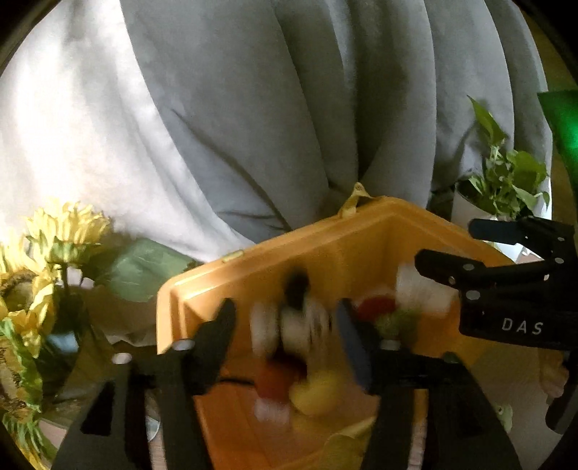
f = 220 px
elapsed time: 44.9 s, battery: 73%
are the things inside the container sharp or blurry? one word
blurry
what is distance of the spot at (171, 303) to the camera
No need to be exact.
16 centimetres
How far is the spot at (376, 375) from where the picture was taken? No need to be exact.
7 centimetres
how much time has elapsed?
44.9 s have elapsed.
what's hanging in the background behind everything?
grey curtains are hanging in the background.
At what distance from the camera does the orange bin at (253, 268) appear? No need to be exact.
20 centimetres
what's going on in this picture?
a black gripper is held in front of an open orange-brown container with a few blurry items inside, with grey curtains, yellow flowers and a green plant around it.
